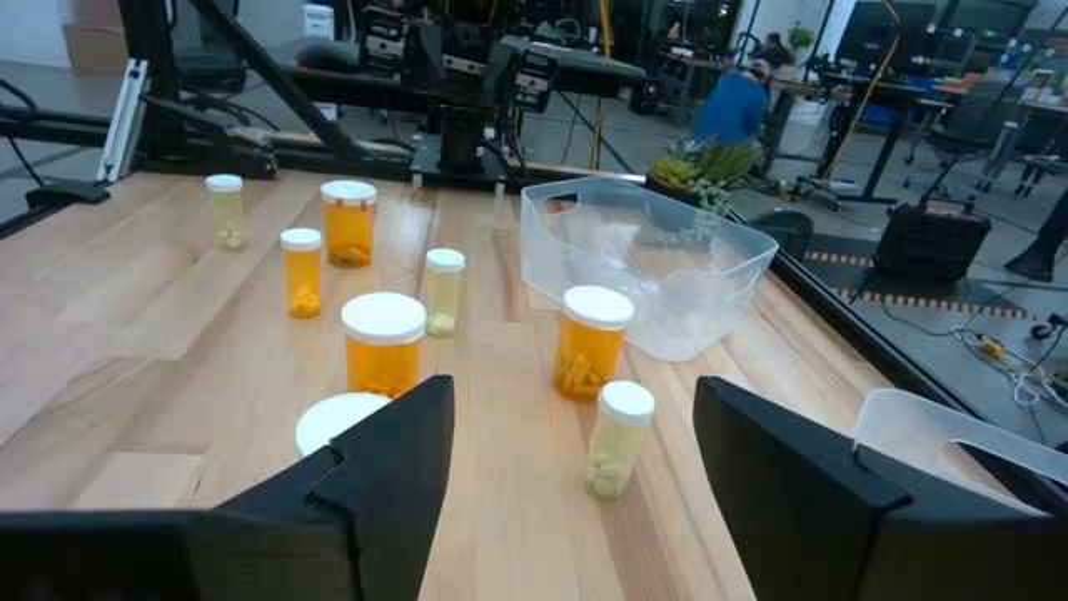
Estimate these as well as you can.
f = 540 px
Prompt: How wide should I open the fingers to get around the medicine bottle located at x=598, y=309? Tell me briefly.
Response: The medicine bottle located at x=598, y=309: about 4.0 cm.

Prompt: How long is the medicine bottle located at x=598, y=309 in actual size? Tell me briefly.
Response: It's about 7.8 cm long.

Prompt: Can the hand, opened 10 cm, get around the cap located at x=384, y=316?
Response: Yes

